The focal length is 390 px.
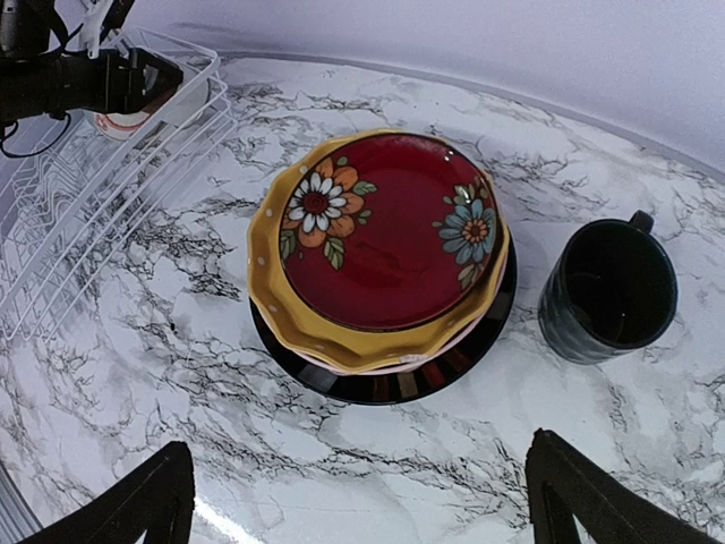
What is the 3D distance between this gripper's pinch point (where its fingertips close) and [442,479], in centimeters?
20.9

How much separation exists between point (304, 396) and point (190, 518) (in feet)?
0.740

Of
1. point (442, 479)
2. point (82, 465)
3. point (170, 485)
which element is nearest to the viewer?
point (170, 485)

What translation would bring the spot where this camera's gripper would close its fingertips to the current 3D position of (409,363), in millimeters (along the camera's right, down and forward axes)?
(34, 9, 151)

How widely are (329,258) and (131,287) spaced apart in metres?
0.259

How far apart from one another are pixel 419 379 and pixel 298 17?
0.467m

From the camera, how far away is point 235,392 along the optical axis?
322mm

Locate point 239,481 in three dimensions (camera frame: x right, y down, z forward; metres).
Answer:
(-0.097, 0.180, 0.289)

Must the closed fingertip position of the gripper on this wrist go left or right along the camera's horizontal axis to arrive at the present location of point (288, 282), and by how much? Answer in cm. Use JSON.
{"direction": "left", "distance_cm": 4.8}

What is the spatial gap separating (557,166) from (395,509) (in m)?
0.342

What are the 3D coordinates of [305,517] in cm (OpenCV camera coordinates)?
(-3.9, 19.9, 26.8)

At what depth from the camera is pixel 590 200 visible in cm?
32.1

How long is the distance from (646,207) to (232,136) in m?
0.473

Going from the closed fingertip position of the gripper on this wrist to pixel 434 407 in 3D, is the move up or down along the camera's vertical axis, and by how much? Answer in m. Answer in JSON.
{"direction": "down", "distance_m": 0.055}

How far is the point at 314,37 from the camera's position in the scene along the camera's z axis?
47.2 centimetres

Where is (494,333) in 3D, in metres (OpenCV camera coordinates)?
(0.103, 0.047, 0.270)

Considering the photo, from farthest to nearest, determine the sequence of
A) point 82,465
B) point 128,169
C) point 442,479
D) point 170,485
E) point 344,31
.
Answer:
point 128,169 > point 344,31 > point 82,465 > point 442,479 > point 170,485

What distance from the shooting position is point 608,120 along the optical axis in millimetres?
355

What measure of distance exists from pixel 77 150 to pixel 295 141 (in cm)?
44.6

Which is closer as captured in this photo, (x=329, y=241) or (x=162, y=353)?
(x=329, y=241)

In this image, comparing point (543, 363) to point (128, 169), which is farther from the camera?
point (128, 169)

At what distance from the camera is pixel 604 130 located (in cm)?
34.7

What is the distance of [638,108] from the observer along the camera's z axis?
32.2cm

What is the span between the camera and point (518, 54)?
14.02 inches

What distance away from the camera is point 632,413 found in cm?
24.4

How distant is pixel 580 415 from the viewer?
10.04 inches

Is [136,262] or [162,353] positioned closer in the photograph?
[162,353]
